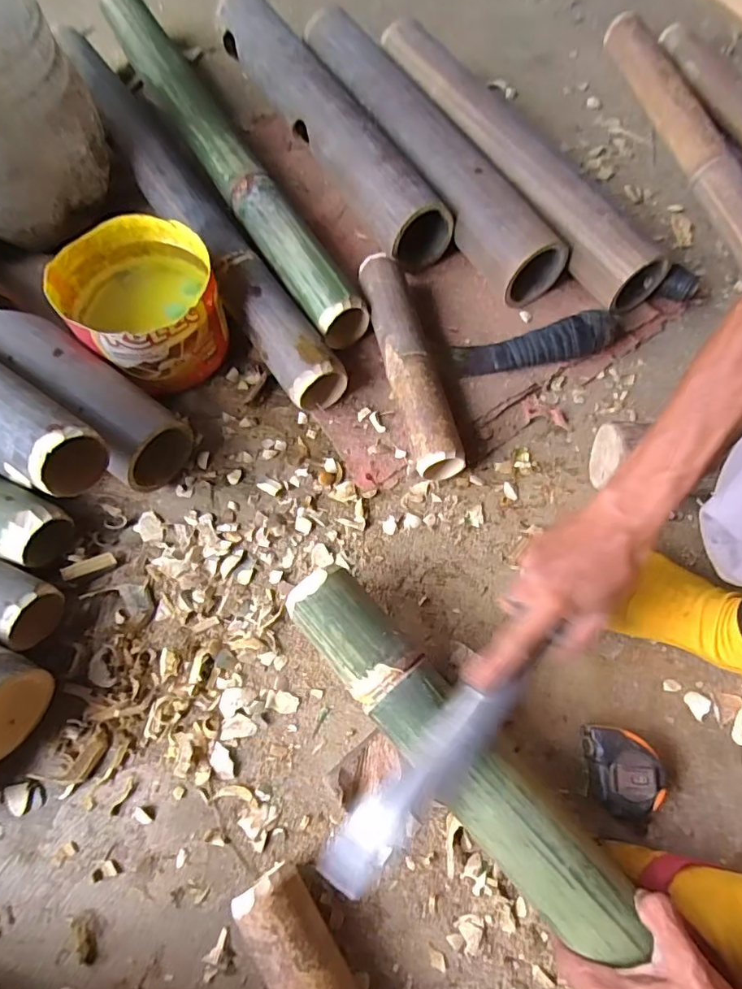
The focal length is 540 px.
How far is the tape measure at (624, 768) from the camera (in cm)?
45.8
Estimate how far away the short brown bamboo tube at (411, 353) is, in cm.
57.8
